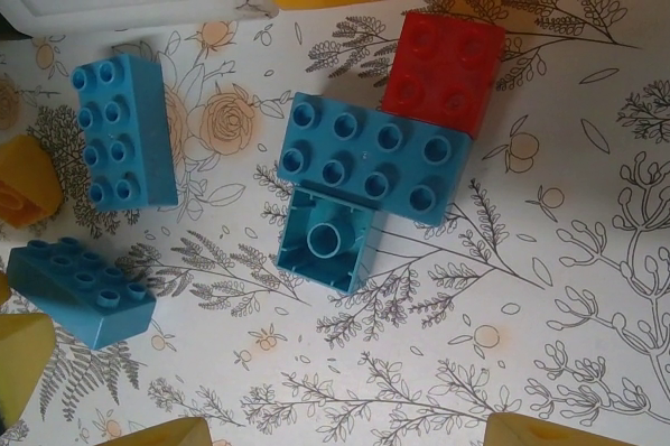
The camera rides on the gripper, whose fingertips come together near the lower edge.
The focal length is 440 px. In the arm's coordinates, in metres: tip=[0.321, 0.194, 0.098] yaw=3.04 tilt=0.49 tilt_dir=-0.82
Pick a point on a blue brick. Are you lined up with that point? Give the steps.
Blue brick: pixel (104, 308)
Where the gripper would land: (425, 332)
Gap right in the picture ≈ -0.142 m
Gap up in the picture ≈ 0.006 m
Picture right, in the arm's axes = (cos(yaw), sin(yaw)) = (cos(3.04), sin(3.04)) = (-0.995, 0.101)
Picture up, in the arm's axes = (-sin(yaw), cos(yaw)) = (-0.101, -0.995)
Move = gap right * picture right + gap up * picture up = -0.142 * (-0.995, 0.101) + 0.006 * (-0.101, -0.995) = (0.141, -0.020) m
Goal = tip + move = (0.321, 0.194) + (0.141, -0.020) = (0.462, 0.174) m
Length of the move = sqrt(0.141^2 + (-0.020)^2) = 0.142 m
Lined up (within 0.02 m)? 0.142 >= 0.02, so no
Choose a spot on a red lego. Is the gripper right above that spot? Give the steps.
Red lego: pixel (447, 58)
Where the gripper would land: (425, 332)
Gap right in the picture ≈ 0.011 m
Gap up in the picture ≈ 0.095 m
Picture right, in the arm's axes = (cos(yaw), sin(yaw)) = (cos(3.04), sin(3.04)) = (-0.995, 0.101)
Picture up, in the arm's axes = (-sin(yaw), cos(yaw)) = (-0.101, -0.995)
Move = gap right * picture right + gap up * picture up = 0.011 * (-0.995, 0.101) + 0.095 * (-0.101, -0.995) = (-0.021, -0.093) m
Goal = tip + move = (0.321, 0.194) + (-0.021, -0.093) = (0.300, 0.101) m
Length of the move = sqrt((-0.021)^2 + (-0.093)^2) = 0.095 m
Lined up (within 0.02 m)? 0.095 >= 0.02, so no
